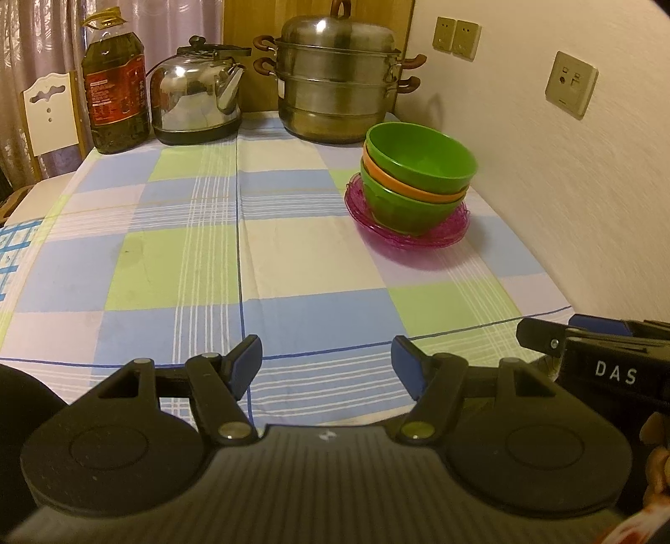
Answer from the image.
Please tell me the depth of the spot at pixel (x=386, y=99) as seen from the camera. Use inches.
24.0 in
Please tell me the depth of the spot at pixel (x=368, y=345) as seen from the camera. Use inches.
12.5 in
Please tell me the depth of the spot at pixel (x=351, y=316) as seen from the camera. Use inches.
13.4 in
